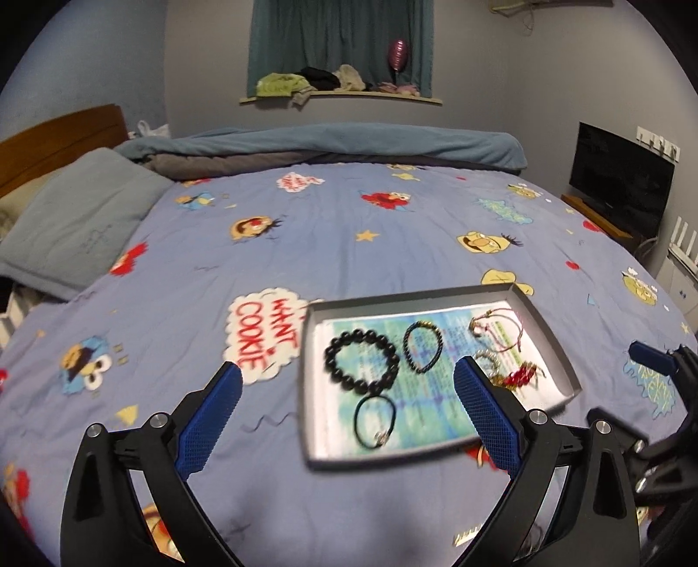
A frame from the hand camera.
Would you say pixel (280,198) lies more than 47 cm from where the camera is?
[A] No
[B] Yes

[B]

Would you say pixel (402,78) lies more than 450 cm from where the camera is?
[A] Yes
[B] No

[B]

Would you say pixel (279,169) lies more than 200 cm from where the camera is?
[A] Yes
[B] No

[B]

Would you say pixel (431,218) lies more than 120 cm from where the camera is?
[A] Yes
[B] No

[B]

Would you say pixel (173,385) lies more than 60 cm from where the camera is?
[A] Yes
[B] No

[B]

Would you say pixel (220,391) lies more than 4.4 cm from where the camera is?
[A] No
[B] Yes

[B]

